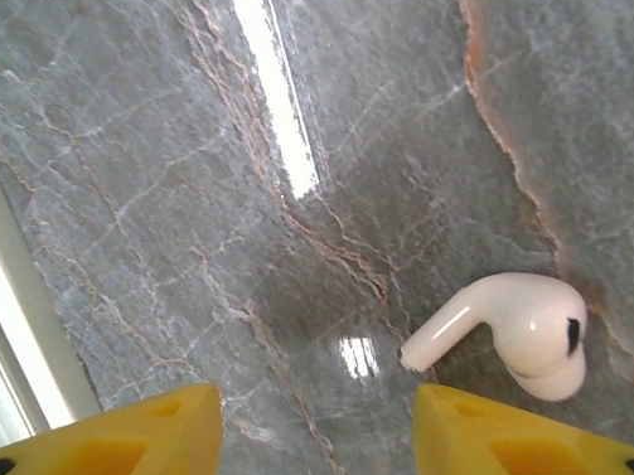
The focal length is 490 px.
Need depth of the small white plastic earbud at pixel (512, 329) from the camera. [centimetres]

8.1 centimetres.

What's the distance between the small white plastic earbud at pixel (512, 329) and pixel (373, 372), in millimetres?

33 millimetres.

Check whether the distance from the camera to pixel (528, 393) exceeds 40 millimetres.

Yes.

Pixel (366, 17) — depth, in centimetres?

8.1 centimetres.

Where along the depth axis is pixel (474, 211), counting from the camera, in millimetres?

86 millimetres.

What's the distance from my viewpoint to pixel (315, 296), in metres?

0.102 metres.

